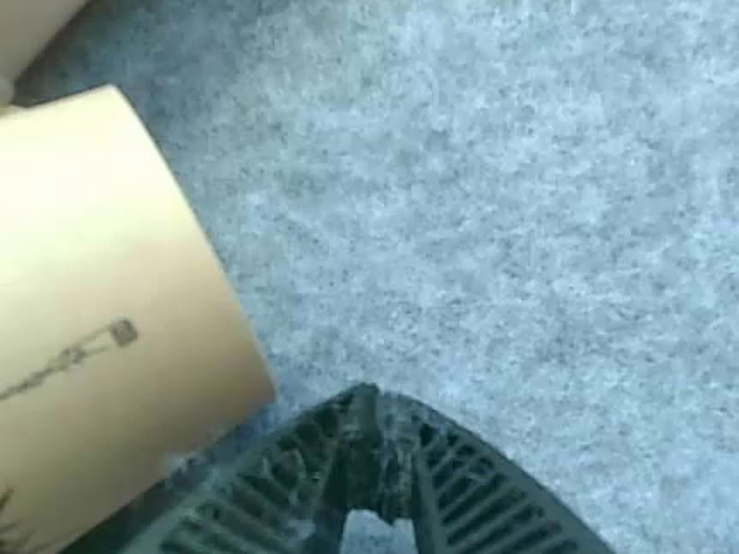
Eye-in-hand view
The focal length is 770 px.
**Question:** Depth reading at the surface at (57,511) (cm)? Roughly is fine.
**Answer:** 11 cm

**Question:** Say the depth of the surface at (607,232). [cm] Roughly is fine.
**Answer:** 14 cm

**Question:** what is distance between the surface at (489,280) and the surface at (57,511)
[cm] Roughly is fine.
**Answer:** 8 cm

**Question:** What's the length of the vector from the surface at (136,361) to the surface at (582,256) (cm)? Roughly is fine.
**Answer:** 8 cm

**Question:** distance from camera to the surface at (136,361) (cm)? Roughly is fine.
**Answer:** 10 cm

